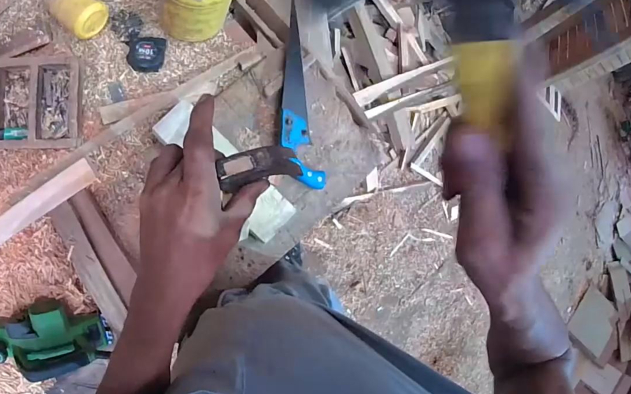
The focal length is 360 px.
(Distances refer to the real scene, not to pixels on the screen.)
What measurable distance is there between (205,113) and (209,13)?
1.430 ft

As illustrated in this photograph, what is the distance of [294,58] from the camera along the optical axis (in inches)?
29.75

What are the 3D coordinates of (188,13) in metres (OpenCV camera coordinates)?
(-0.234, -0.357, 0.592)

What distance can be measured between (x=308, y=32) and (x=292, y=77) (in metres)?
0.394

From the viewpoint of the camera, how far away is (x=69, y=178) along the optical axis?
1.612 ft

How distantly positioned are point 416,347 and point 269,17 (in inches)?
61.65

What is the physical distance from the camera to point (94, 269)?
0.545m

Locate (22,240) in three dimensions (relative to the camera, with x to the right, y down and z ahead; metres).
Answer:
(-0.537, 0.101, 0.499)

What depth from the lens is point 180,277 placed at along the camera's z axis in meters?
0.269

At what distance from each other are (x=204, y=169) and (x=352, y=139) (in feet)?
1.946

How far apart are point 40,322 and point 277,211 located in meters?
0.499

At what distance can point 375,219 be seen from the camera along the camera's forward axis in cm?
154.4

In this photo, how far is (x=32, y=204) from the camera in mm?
463

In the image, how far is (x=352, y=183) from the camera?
0.846m

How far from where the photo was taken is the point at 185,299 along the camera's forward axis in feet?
0.893

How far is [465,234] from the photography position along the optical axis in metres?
0.196

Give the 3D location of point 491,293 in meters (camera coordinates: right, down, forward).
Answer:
(0.120, 0.065, 0.212)
